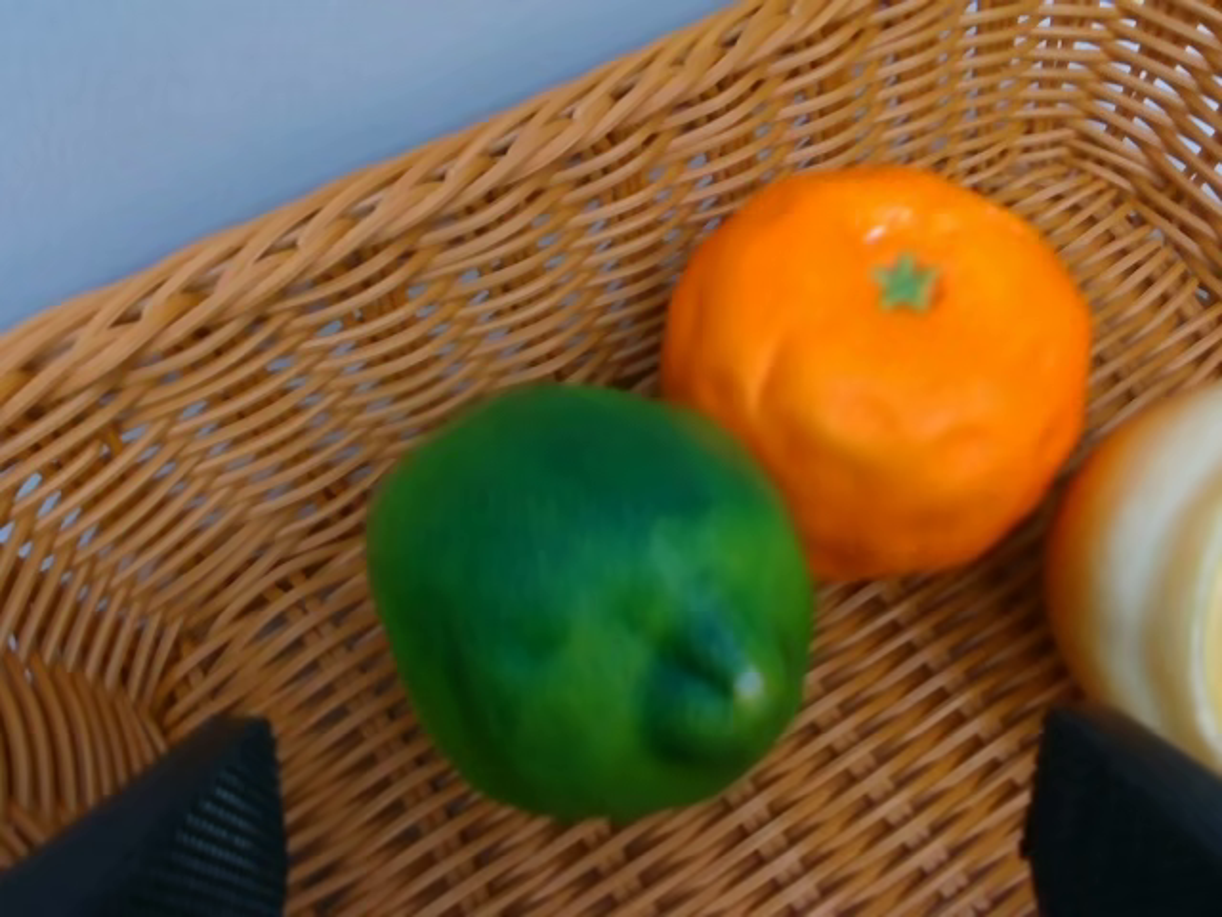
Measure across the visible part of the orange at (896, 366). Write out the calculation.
Real size ≈ 6.8 cm
Opposite edges: (752, 195), (1023, 517)
Size in pixels = √((1023 − 752)² + (517 − 195)²) = 421 px
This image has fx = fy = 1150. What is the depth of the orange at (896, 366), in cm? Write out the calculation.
Depth = focal length × real size ÷ size in pixels = 1150 × 6.8 ÷ 421 = 18.6 cm
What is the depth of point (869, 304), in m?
0.175
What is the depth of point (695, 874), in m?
0.203
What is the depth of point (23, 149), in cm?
18.7
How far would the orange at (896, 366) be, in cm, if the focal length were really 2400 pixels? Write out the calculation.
Depth = focal length × real size ÷ size in pixels = 2400 × 6.8 ÷ 421 = 38.8 cm
